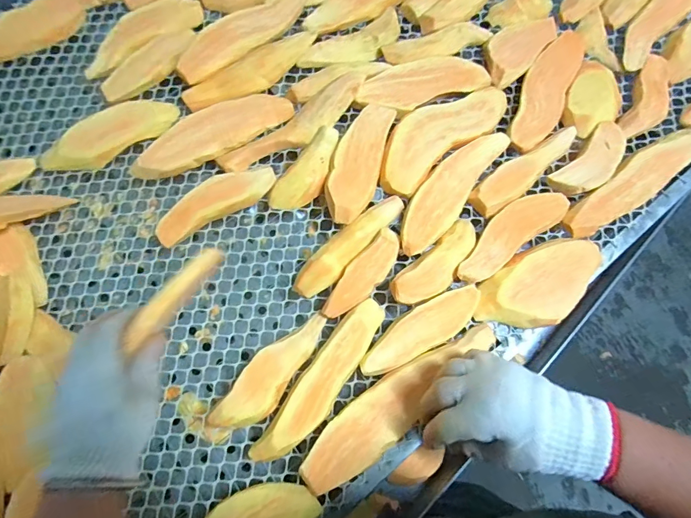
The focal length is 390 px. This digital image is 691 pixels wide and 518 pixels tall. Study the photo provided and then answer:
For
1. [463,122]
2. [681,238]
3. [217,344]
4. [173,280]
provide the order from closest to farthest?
[173,280] → [217,344] → [463,122] → [681,238]

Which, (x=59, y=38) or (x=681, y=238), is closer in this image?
(x=59, y=38)

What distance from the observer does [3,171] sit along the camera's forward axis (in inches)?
19.36

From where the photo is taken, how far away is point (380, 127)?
500 mm

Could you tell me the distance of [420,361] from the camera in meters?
0.426

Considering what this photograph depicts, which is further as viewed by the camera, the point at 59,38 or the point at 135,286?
the point at 59,38

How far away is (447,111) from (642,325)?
1.244 m

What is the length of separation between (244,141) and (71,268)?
0.262m

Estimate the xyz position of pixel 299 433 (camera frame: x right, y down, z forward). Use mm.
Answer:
(-48, 181, 404)

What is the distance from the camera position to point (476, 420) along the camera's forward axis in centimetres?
33.0

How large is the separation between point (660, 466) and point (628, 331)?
1239 mm

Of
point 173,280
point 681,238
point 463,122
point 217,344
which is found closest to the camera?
point 173,280

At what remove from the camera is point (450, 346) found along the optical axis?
0.436 m

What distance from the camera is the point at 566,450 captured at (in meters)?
0.312

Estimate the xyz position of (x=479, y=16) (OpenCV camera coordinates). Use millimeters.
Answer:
(195, -351, 565)

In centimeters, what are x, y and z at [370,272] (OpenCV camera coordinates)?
(2.9, 1.5, 45.6)

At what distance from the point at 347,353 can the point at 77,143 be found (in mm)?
422

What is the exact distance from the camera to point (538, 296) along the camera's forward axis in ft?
1.472

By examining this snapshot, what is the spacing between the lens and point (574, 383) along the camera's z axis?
125.6 centimetres

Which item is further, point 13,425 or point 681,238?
point 681,238

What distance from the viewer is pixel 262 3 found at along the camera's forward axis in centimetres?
54.3

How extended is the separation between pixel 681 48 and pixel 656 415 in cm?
113.8

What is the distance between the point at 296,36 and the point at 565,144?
384 mm
